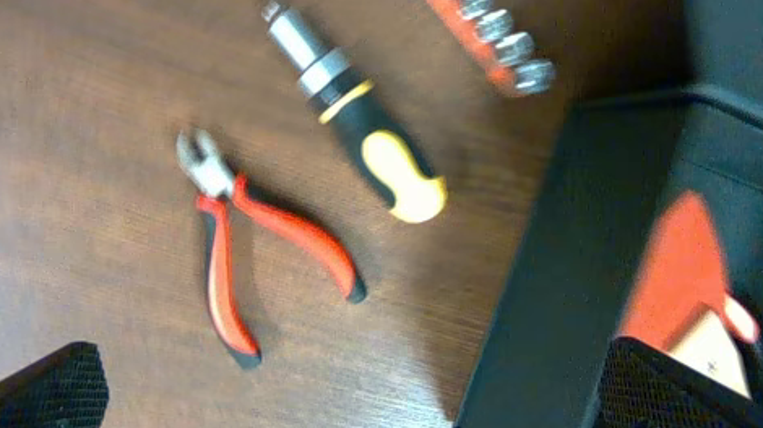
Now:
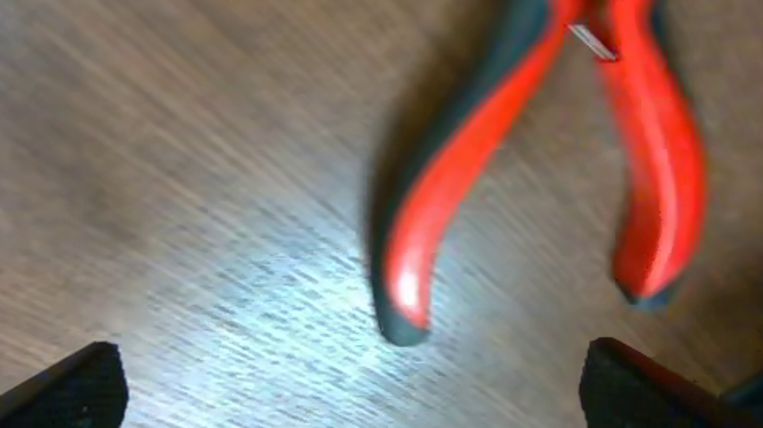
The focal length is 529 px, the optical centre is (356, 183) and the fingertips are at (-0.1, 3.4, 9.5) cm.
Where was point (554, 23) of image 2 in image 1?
[218, 218]
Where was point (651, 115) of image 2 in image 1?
[288, 229]
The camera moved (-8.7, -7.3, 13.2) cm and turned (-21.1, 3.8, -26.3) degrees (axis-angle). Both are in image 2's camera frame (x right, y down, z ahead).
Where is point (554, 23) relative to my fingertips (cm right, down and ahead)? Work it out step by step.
Match in image 1: (218, 218)
Lens distortion: small
Corrected for the turn = (218, 218) rotated by (21.1, -3.8, 26.3) degrees = (215, -58)
Disparity in x = 215 - 554 = -339 px
Pixels from centre = 215 - 356 = -141 px
Depth = (focal length · move right - pixels from centre · move ahead) / disparity = (529 · (-8.7) - (-141) · 13.2) / (-339) = (-4602.3 - (-1861.2)) / (-339) = -2741.1 / (-339) = 8.1 cm
Right of the camera = (x - centre x) · depth / focal length = (554 - 356) · 8.1 / 529 = 3.0 cm
Down from the camera = (y - centre y) · depth / focal length = (23 - 183) · 8.1 / 529 = -2.4 cm
From the fingertips = (right, down, depth) - fingertips = (3.0, -2.4, 8.1) - (-0.1, 3.4, 9.5) = (3.1, -5.8, -1.4) cm
Would the fingertips close on that exact spot? no
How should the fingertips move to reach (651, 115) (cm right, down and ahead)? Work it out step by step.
Match in image 1: (288, 229)
Lens distortion: small
Corrected for the turn = (288, 229) rotated by (21.1, -3.8, 26.3) degrees = (281, -10)
Disparity in x = 281 - 651 = -370 px
Pixels from centre = 281 - 356 = -75 px
Depth = (focal length · move right - pixels from centre · move ahead) / disparity = (529 · (-8.7) - (-75) · 13.2) / (-370) = (-4602.3 - (-990)) / (-370) = -3612.3 / (-370) = 9.8 cm
Right of the camera = (x - centre x) · depth / focal length = (651 - 356) · 9.8 / 529 = 5.5 cm
Down from the camera = (y - centre y) · depth / focal length = (115 - 183) · 9.8 / 529 = -1.3 cm
From the fingertips = (right, down, depth) - fingertips = (5.5, -1.3, 9.8) - (-0.1, 3.4, 9.5) = (5.6, -4.7, 0.3) cm
Would the fingertips close on that exact spot? no
